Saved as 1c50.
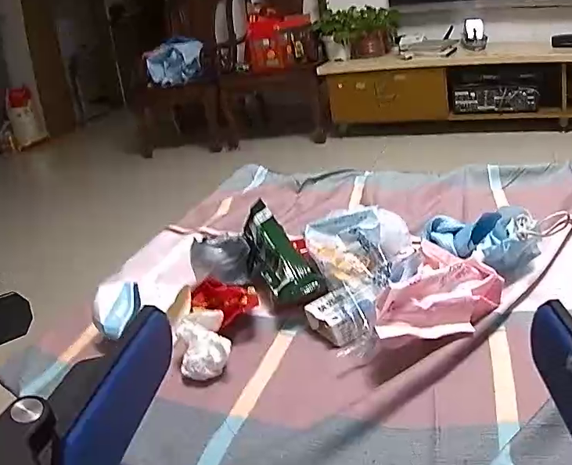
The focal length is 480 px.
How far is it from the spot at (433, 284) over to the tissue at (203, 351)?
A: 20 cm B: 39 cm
A
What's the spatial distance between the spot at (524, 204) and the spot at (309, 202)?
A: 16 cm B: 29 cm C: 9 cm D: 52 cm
B
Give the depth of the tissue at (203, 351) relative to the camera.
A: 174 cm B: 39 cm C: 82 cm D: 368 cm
B
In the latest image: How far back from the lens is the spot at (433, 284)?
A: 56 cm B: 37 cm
B
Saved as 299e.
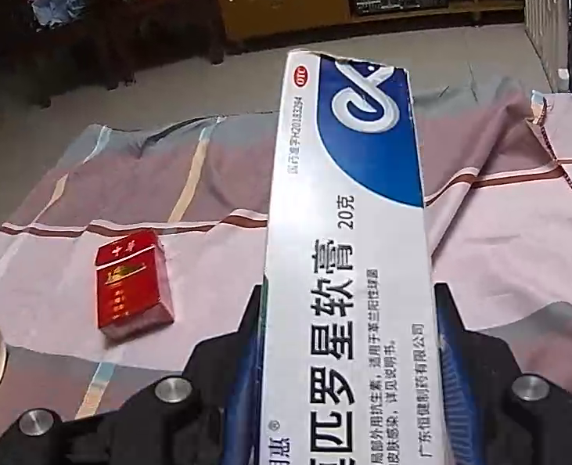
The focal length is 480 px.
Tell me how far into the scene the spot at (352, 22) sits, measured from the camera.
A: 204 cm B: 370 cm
A
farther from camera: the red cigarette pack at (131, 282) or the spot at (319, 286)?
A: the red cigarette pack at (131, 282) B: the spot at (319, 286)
A
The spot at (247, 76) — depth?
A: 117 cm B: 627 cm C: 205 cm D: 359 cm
C
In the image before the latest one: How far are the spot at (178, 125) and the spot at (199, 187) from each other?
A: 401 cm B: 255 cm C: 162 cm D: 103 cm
D
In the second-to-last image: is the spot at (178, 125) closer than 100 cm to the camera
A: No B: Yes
A
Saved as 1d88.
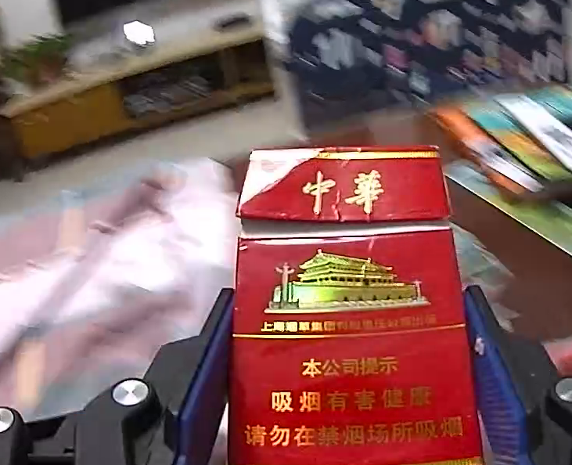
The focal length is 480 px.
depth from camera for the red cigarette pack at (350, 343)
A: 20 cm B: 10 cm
B
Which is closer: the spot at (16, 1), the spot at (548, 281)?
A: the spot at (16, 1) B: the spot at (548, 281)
B
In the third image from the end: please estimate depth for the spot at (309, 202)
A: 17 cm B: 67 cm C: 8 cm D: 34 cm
B
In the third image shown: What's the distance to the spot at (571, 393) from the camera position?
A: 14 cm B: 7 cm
B
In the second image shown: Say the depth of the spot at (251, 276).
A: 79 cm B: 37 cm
B
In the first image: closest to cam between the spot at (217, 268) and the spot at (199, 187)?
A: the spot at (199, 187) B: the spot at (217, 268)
B
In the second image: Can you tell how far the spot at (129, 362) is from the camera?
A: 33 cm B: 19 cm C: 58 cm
A
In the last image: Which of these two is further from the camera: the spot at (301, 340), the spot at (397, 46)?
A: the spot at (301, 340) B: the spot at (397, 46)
B
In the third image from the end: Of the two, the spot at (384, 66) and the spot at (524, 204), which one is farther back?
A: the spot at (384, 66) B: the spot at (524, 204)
A
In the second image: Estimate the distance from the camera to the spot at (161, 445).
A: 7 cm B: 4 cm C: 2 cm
A
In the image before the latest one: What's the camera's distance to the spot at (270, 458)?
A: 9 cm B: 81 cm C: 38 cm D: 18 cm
A
